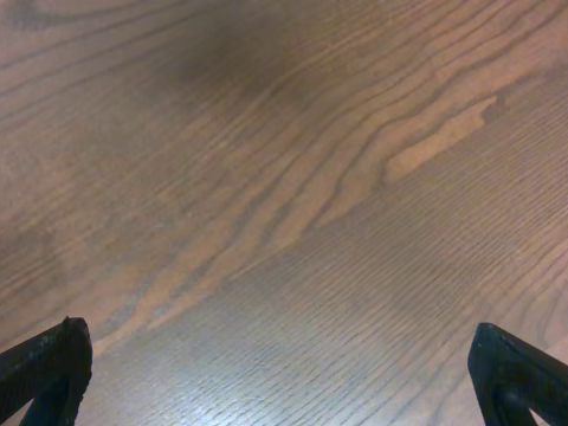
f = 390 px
Question: please estimate depth for point x=165, y=305
Answer: Depth: 29.2 cm.

Question: Quick one: depth of point x=499, y=168?
Answer: That's 32.3 cm.

Question: camera to point x=62, y=370 distance pls
Answer: It's 8.4 cm away.

Question: How far into the scene is point x=336, y=68, counting from the camera?
Answer: Its depth is about 32.1 cm.

Question: How far away from the viewer does point x=108, y=102 sit?
Answer: Its depth is about 30.3 cm.

Question: What's the camera's distance to point x=357, y=271?
Answer: Close to 30.6 cm.

Question: Straight-line distance, point x=63, y=268 to point x=357, y=271?
Answer: Just about 22.7 cm.

Question: What's the distance to point x=63, y=268 from the camera position?
Answer: I'd estimate 28.9 cm.

